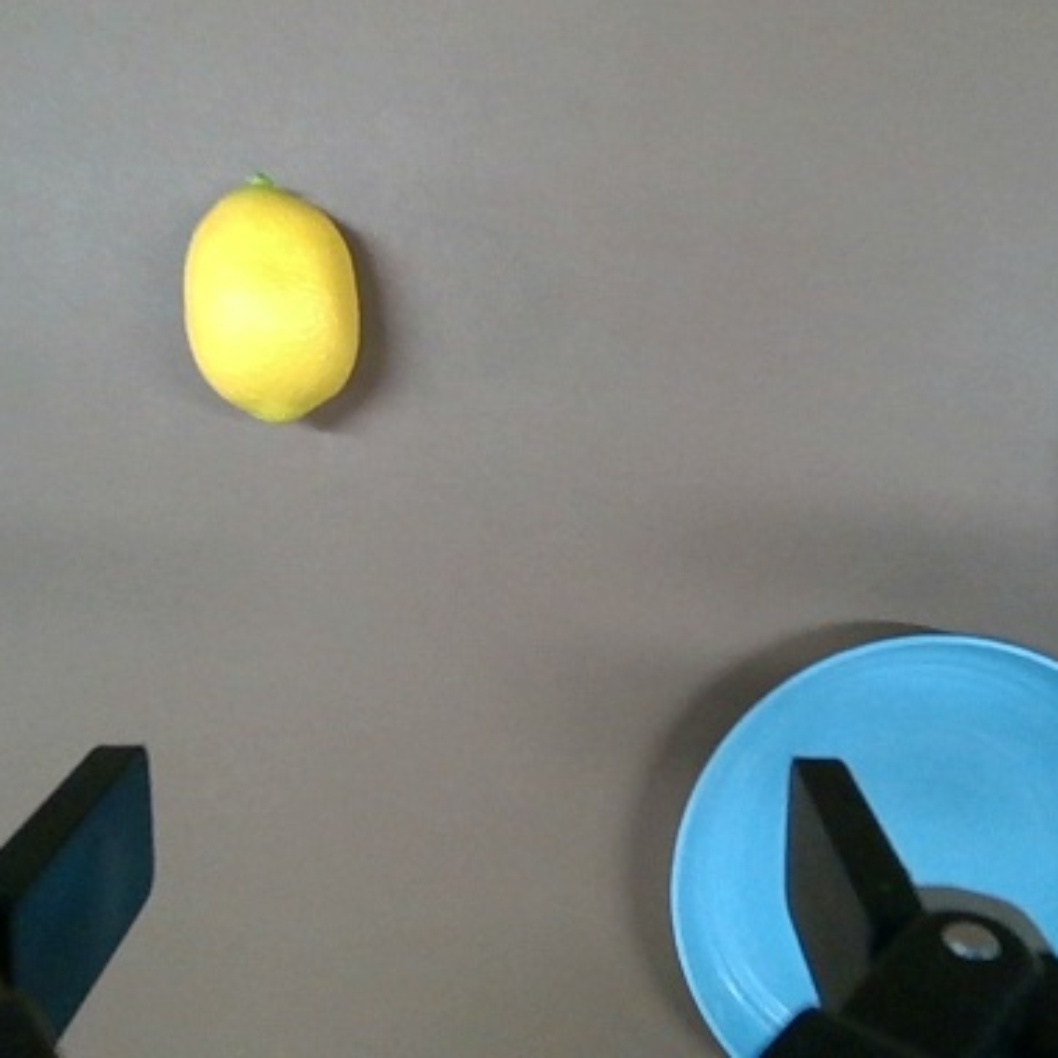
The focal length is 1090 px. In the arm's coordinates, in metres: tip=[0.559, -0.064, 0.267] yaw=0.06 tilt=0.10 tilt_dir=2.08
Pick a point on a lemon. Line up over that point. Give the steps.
Lemon: pixel (266, 269)
Going straight down, the gripper lands at: (543, 555)
Gap right in the picture ≈ -0.092 m
Gap up in the picture ≈ 0.109 m
Picture right, in the arm's axes = (cos(yaw), sin(yaw)) = (cos(0.06), sin(0.06)) = (0.998, 0.060)
Picture up, in the arm's axes = (-sin(yaw), cos(yaw)) = (-0.060, 0.998)
Move = gap right × picture right + gap up × picture up = -0.092 × (0.998, 0.060) + 0.109 × (-0.060, 0.998) = (-0.098, 0.103) m
Goal = tip + move = (0.559, -0.064) + (-0.098, 0.103) = (0.461, 0.039) m
Distance to move = √((-0.098)² + 0.103²) = 0.142 m
Lined up before moving (within 0.02 m)? 0.142 ≥ 0.02, so no
